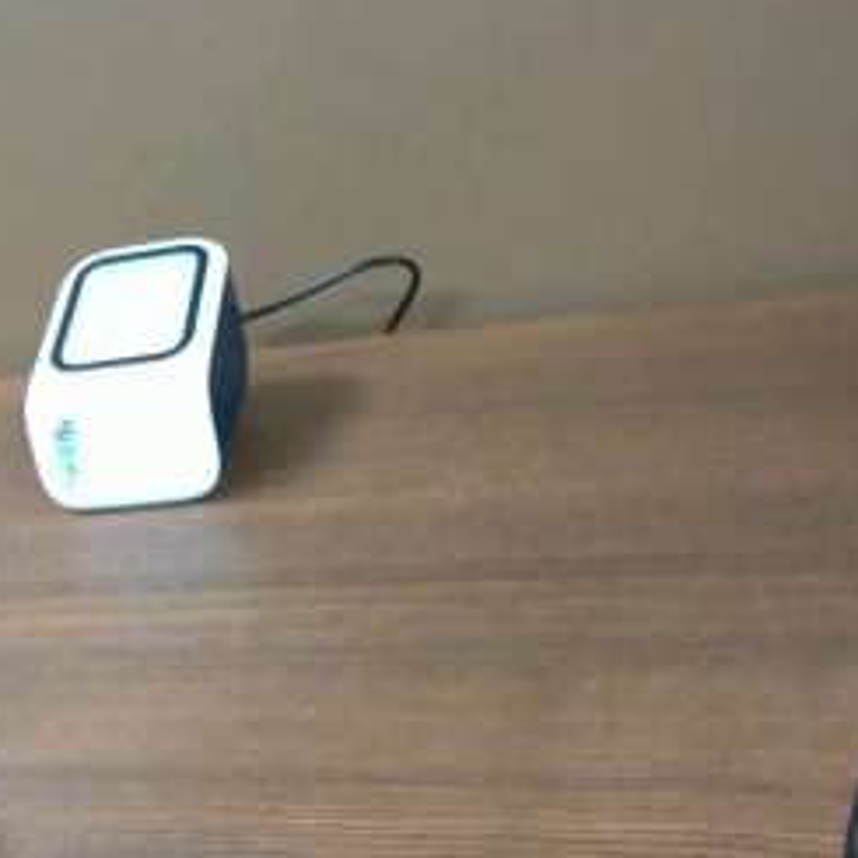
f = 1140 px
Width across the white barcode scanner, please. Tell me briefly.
About 10.5 cm across.
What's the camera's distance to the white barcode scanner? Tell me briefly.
52.0 cm or so.
